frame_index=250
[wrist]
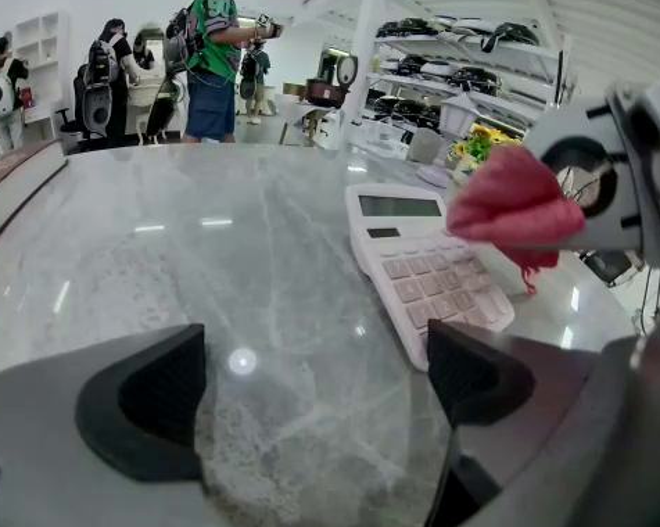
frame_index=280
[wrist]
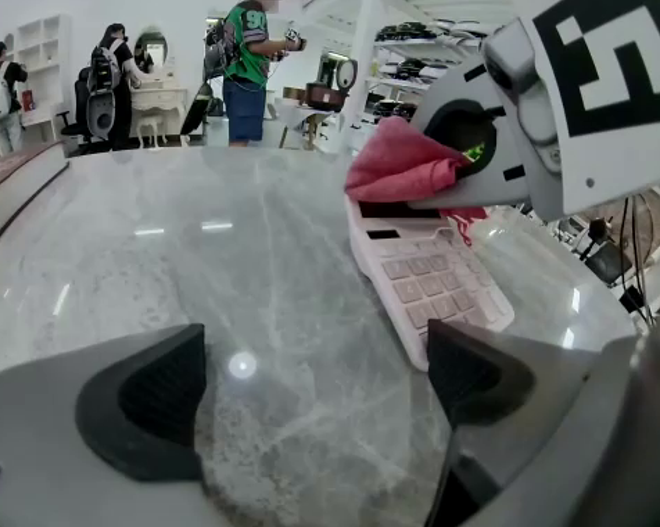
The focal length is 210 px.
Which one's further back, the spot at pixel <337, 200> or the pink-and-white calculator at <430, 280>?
The spot at pixel <337, 200> is further away.

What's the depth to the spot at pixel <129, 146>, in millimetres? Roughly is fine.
Roughly 1723 mm.

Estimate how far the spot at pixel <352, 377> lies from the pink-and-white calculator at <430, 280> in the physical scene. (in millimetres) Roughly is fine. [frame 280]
That's roughly 84 mm.

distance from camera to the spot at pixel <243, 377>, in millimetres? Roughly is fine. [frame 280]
It's about 95 mm away.

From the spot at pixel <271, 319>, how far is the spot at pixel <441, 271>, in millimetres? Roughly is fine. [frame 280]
My estimate is 127 mm.

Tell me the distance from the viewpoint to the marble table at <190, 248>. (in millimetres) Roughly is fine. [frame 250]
Looks like 139 mm.

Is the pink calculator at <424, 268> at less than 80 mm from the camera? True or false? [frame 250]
False.

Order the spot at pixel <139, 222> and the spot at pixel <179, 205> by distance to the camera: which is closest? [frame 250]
The spot at pixel <139, 222> is closer.

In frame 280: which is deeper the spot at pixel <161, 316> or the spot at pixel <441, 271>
The spot at pixel <441, 271> is further.

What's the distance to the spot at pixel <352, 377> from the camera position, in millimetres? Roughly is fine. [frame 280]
108 mm.

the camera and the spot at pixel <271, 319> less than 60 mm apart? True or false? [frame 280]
False.

